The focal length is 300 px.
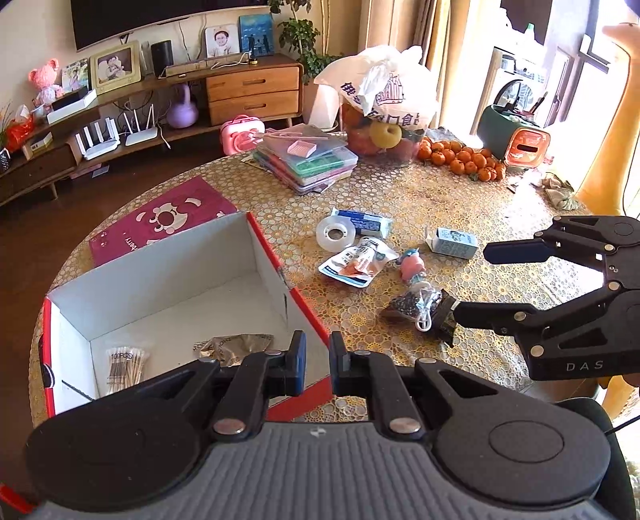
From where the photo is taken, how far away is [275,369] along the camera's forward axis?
9.7cm

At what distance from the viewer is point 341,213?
49.2 centimetres

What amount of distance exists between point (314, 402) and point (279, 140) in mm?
485

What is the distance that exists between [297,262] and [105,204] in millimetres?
1447

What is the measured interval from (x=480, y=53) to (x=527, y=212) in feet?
4.444

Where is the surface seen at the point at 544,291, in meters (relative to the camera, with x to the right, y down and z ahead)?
(0.397, 0.045, 0.413)

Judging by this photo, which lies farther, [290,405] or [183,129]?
[183,129]

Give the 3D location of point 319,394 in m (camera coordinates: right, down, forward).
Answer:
(0.002, 0.113, 0.248)

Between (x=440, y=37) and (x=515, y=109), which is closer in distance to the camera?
(x=515, y=109)

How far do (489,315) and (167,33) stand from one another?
77.62 inches

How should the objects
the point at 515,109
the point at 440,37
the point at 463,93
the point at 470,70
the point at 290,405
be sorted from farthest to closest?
the point at 463,93 > the point at 470,70 > the point at 440,37 > the point at 515,109 > the point at 290,405

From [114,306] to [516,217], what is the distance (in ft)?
2.440

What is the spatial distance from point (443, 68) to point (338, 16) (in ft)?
2.248

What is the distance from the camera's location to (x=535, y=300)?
0.401 m

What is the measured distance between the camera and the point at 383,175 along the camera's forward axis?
1.962 ft

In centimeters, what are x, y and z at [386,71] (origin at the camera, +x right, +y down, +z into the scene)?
(12.8, -36.3, 46.4)

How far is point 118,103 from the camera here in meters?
1.320

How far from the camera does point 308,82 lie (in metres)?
1.457

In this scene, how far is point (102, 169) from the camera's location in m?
1.484

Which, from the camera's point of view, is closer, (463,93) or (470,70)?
(470,70)

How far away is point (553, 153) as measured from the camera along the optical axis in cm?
186.8

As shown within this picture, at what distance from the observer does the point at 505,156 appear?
0.639m

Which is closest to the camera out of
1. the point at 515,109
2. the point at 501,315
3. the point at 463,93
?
the point at 501,315
